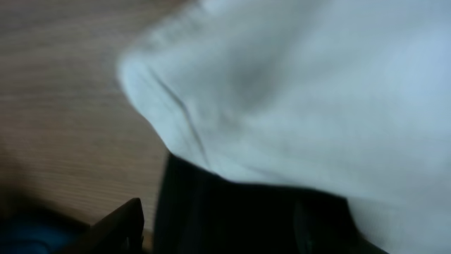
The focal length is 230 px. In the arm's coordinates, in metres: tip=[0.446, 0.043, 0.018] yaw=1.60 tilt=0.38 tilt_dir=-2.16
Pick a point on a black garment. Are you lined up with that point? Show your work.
Black garment: at (221, 216)
Where the gripper would land: (239, 181)
Gap right in the picture ~ -0.010 m
Gap up in the picture ~ -0.022 m
Picture right, in the arm's axes = (cos(yaw), sin(yaw)) = (cos(1.60), sin(1.60)) = (-0.029, 1.000)
Picture up, in the arm's axes = (-sin(yaw), cos(yaw)) = (-1.000, -0.029)
Move = gap right * picture right + gap up * picture up = -0.010 * (-0.029, 1.000) + (-0.022) * (-1.000, -0.029) = (0.022, -0.009) m
Target = tip + move = (0.446, 0.043) + (0.022, -0.009) = (0.468, 0.034) m
Length of the move = sqrt(0.022**2 + (-0.009)**2) = 0.024 m
Lined up (within 0.02 m)? 0.024 >= 0.02, so no
